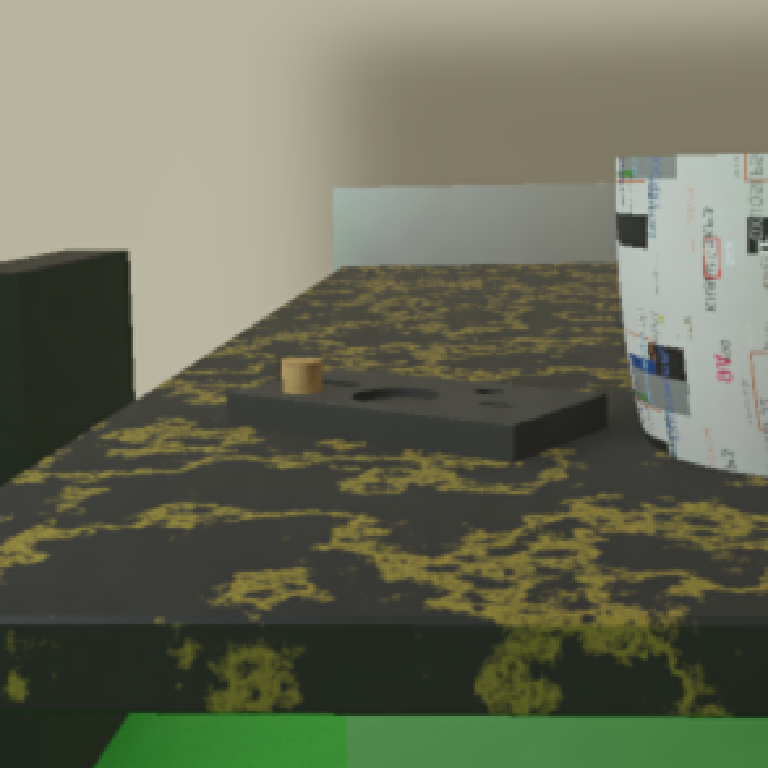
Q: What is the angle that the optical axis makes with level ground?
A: 10°
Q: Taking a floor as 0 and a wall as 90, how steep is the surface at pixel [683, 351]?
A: 82°
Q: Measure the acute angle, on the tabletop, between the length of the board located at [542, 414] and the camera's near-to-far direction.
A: 53°
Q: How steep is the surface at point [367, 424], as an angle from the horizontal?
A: 89°
